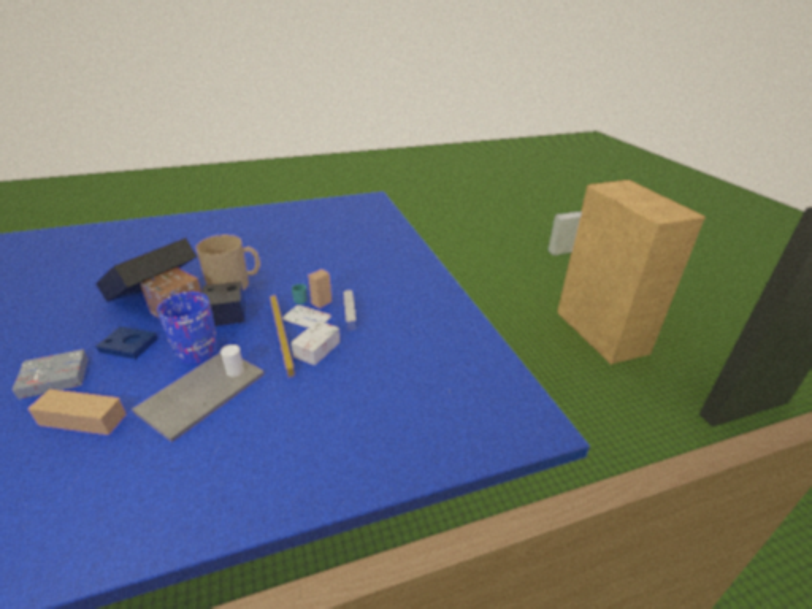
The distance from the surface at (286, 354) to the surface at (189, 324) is 17.1 cm.
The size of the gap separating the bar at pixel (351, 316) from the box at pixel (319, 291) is 2.8 cm.
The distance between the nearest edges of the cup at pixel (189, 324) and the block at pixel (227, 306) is 3.7 cm.
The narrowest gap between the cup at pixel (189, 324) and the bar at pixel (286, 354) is 11.3 cm.
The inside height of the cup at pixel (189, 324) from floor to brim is 10.5 cm.
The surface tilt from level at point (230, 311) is 90°.
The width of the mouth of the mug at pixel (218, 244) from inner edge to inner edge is 9.1 cm.
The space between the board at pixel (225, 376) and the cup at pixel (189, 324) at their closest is 1.2 cm.
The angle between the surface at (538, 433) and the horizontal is 0°.
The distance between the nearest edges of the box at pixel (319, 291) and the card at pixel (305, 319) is 1.2 cm.
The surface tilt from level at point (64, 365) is 0°.
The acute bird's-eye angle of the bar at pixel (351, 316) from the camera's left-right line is 81°.
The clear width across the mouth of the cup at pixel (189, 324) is 7.9 cm.
